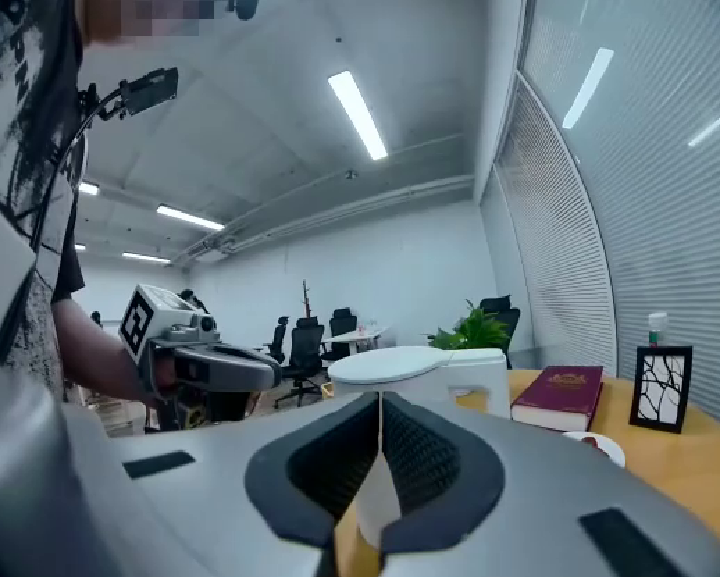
How far does the point at (377, 267) lie from the point of view of this shot? (Unit: m) Number only.
=> 3.63
What's the range from the camera to the point at (289, 181)? (Unit: m) Number only.
=> 3.91
What's the 3D distance the point at (289, 181) to the point at (546, 164)? (Unit: m) Number only.
=> 4.20
